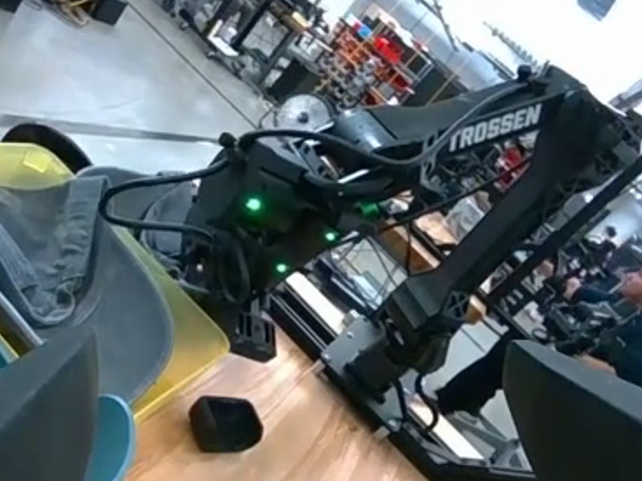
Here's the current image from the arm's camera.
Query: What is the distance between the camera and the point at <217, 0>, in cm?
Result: 511.6 cm.
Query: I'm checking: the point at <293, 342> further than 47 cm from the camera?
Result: Yes.
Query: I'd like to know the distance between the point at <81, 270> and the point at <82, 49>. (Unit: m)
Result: 3.872 m.
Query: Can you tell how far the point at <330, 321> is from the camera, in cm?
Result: 80.9 cm.
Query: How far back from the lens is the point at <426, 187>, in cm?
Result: 49.7 cm.
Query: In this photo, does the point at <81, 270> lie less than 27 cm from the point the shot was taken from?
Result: No.
